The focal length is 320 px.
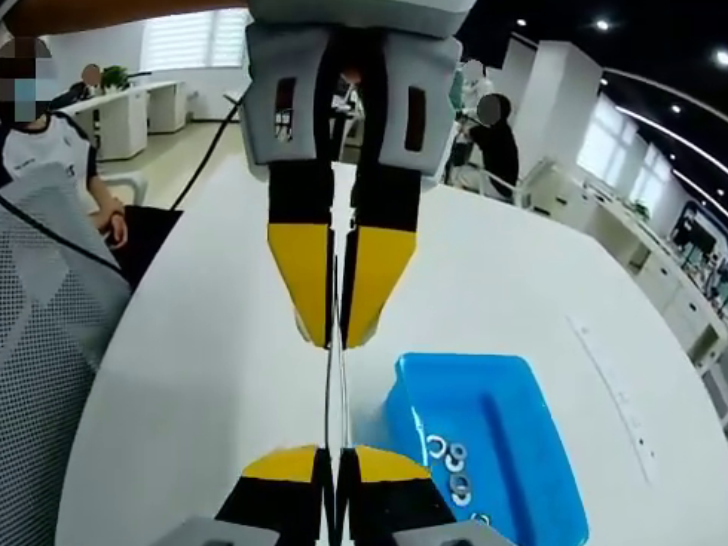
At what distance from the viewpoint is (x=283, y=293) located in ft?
1.00

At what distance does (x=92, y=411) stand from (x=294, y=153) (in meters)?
0.23

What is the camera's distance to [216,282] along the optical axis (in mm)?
292

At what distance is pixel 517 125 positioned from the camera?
3687 mm

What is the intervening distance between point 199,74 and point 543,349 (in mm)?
4752

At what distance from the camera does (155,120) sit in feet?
9.96

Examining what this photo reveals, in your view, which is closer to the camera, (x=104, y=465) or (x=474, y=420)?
(x=104, y=465)

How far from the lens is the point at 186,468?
0.483 ft

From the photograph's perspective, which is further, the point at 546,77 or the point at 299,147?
the point at 546,77

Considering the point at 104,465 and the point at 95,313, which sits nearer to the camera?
the point at 104,465

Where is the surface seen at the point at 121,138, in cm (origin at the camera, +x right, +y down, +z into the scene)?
(-243.6, -148.9, 231.0)

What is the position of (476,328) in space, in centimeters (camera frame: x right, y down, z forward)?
(12.7, 6.0, 33.5)

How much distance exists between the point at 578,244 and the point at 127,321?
3.309 feet

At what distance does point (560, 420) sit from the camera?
9.97 inches

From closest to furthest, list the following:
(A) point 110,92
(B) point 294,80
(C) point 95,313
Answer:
1. (B) point 294,80
2. (C) point 95,313
3. (A) point 110,92

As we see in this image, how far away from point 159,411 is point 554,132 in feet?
15.23

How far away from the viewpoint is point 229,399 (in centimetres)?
19.8

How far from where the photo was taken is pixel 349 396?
22.9 cm

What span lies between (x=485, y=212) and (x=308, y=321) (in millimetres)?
655

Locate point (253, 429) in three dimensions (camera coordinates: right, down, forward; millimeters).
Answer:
(-75, 106, 186)

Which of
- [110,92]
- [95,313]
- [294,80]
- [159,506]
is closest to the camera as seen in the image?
[294,80]

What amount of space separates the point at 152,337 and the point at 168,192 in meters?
2.27

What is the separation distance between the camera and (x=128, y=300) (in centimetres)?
24.8
